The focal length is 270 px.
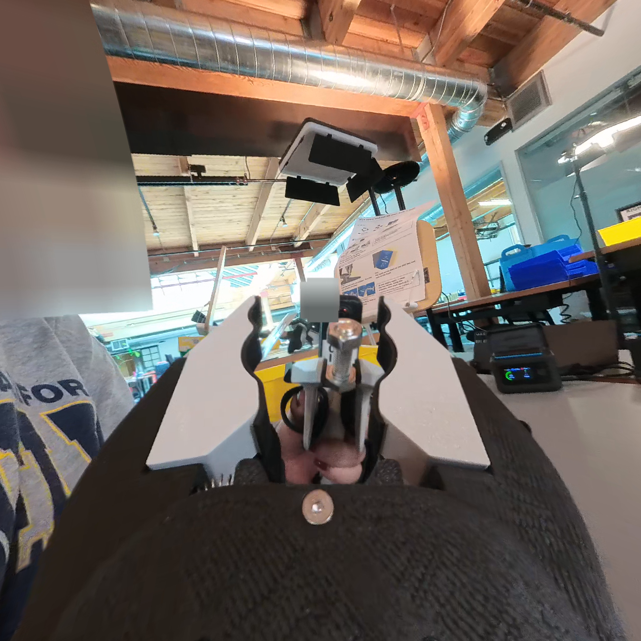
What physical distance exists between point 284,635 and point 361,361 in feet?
0.424

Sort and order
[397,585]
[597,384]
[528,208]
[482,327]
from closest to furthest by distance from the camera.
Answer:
1. [397,585]
2. [597,384]
3. [482,327]
4. [528,208]

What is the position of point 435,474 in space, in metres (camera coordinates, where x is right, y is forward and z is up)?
(0.026, 0.061, -0.035)

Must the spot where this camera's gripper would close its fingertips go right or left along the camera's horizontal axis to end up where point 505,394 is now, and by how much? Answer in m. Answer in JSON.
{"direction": "right", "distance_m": 0.274}

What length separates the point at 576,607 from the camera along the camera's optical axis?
0.137 ft

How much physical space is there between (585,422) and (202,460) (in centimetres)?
37.5

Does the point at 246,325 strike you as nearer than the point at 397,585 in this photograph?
No

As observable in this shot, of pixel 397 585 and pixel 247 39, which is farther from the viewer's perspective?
pixel 247 39

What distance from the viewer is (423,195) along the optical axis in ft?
14.633

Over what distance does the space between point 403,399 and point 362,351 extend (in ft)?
1.145

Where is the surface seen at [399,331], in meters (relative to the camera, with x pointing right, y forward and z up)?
(0.031, 0.105, -0.004)

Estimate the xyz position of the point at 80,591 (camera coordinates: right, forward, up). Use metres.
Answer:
(-0.039, 0.044, -0.044)

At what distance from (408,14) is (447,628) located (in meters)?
3.837

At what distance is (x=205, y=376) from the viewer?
0.277ft

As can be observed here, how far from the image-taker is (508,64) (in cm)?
318.0

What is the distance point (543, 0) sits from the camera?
2.638m

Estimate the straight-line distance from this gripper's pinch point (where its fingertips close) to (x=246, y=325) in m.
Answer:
0.056

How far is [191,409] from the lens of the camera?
7.4 cm

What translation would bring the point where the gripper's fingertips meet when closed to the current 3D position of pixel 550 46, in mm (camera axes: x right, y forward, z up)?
(2431, 2691, 2884)

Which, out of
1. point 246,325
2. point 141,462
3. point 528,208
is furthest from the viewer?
point 528,208

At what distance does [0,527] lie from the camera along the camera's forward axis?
0.146 metres

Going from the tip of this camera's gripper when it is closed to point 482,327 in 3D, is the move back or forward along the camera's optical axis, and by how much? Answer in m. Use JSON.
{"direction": "forward", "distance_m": 2.554}

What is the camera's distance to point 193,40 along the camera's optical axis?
5.269ft

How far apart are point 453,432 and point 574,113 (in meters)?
4.458

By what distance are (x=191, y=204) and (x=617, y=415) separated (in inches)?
205.70

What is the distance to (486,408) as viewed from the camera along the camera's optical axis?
74 mm

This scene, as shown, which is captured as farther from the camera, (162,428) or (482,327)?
(482,327)
